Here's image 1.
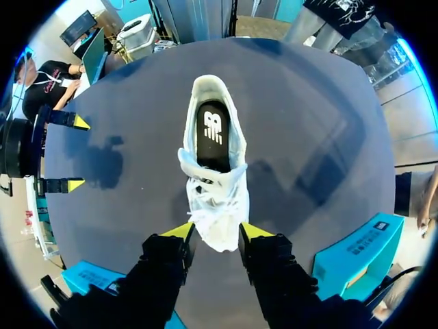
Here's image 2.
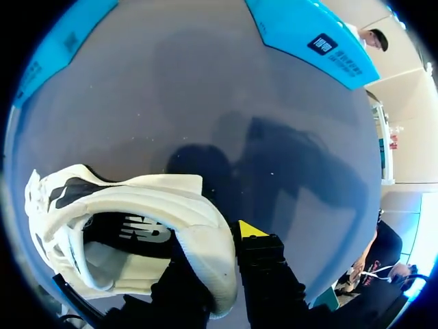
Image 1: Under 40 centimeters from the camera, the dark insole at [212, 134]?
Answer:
Yes
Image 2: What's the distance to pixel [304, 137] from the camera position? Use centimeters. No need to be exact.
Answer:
21
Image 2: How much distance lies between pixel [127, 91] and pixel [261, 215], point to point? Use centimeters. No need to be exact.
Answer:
24
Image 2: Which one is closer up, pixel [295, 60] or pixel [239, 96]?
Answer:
pixel [239, 96]
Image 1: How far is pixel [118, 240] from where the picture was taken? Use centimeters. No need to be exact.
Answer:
28
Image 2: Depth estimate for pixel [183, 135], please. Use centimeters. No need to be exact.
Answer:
15
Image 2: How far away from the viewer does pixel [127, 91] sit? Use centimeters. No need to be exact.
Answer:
13
